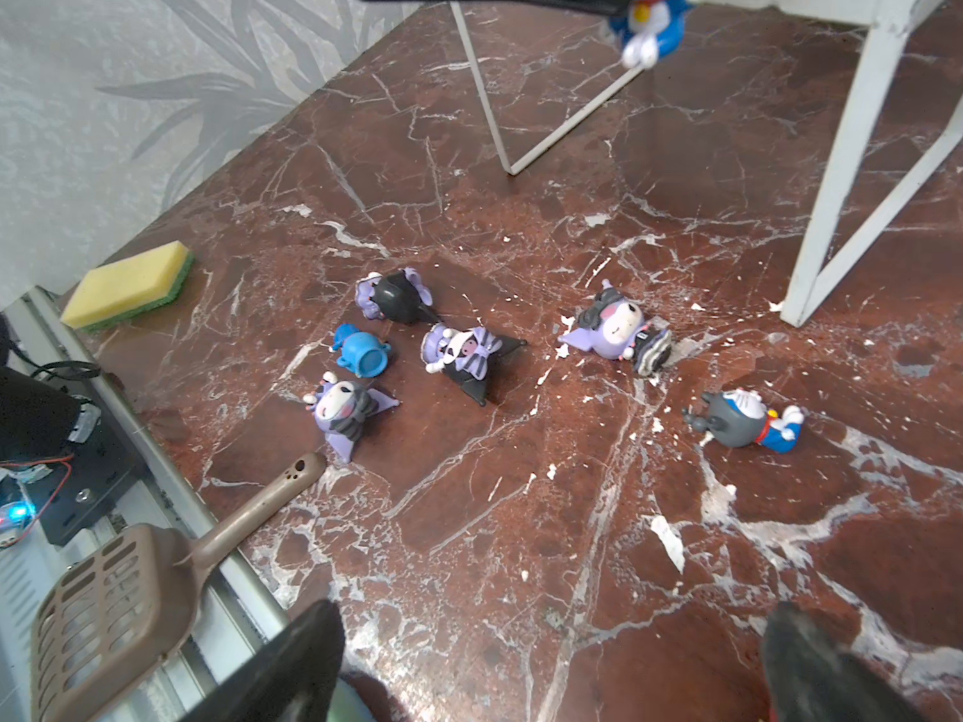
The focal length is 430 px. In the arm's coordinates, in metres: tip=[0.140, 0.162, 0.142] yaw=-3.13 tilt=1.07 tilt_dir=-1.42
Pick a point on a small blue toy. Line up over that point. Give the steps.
Small blue toy: at (739, 419)
Where the gripper would land: (615, 653)
Gap right in the picture ~ 0.075 m
Gap up in the picture ~ 0.093 m
Picture right, in the arm's axes = (cos(yaw), sin(yaw)) = (cos(-3.13), sin(-3.13)) = (-1.000, -0.012)
Picture up, in the arm's axes = (-sin(yaw), cos(yaw)) = (0.012, -1.000)
Move = gap right * picture right + gap up * picture up = 0.075 * (-1.000, -0.012) + 0.093 * (0.012, -1.000) = (-0.074, -0.094) m
New position = tip + move = (0.140, 0.162) + (-0.074, -0.094) = (0.066, 0.068) m
Length of the move = sqrt((-0.074)**2 + (-0.094)**2) = 0.120 m
Lined up before moving (within 0.02 m)? 0.120 >= 0.02, so no
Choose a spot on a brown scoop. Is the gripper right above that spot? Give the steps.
Brown scoop: at (116, 614)
Where the gripper would land: (615, 653)
Gap right in the picture ~ -0.283 m
Gap up in the picture ~ 0.023 m
Picture right, in the arm's axes = (cos(yaw), sin(yaw)) = (cos(-3.13), sin(-3.13)) = (-1.000, -0.012)
Picture up, in the arm's axes = (-sin(yaw), cos(yaw)) = (0.012, -1.000)
Move = gap right * picture right + gap up * picture up = -0.283 * (-1.000, -0.012) + 0.023 * (0.012, -1.000) = (0.283, -0.020) m
New position = tip + move = (0.140, 0.162) + (0.283, -0.020) = (0.423, 0.142) m
Length of the move = sqrt(0.283**2 + (-0.020)**2) = 0.284 m
Lined up (within 0.02 m)? 0.284 >= 0.02, so no
